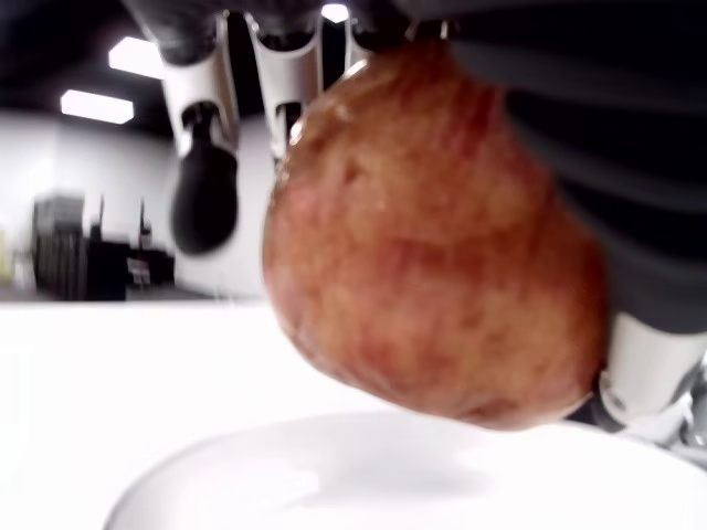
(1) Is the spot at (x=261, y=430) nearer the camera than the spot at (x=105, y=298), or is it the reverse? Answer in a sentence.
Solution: Depth-wise, of the spot at (x=261, y=430) and the spot at (x=105, y=298), the nearer is the spot at (x=261, y=430).
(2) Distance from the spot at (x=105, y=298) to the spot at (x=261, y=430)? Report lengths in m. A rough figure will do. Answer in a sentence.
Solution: Measured point to point, the spot at (x=261, y=430) and the spot at (x=105, y=298) are 4.8 m apart.
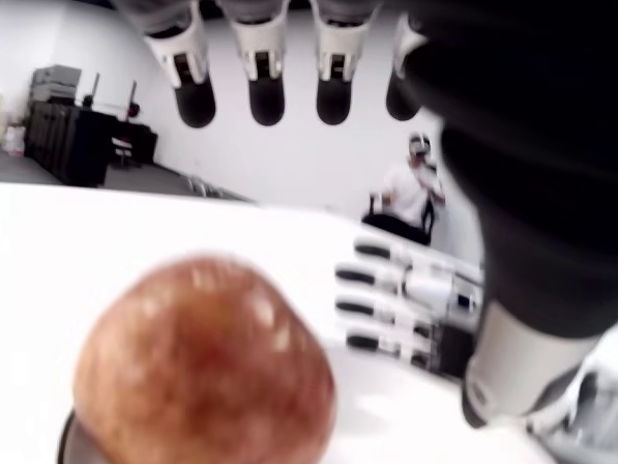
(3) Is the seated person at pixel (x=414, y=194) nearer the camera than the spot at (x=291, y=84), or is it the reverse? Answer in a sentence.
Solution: Depth-wise, of the seated person at pixel (x=414, y=194) and the spot at (x=291, y=84), the nearer is the seated person at pixel (x=414, y=194).
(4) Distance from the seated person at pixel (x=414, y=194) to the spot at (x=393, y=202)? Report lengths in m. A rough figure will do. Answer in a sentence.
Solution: Measured point to point, the spot at (x=393, y=202) and the seated person at pixel (x=414, y=194) are 0.2 m apart.
